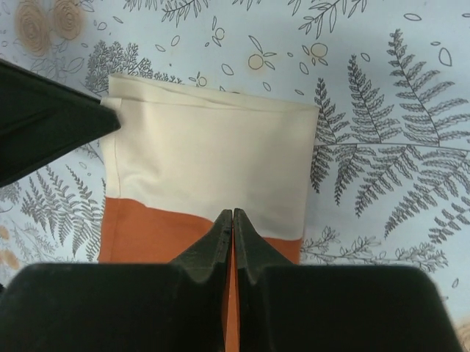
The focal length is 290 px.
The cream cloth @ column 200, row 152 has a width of 8 cm.
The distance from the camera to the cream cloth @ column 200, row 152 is 18 cm.
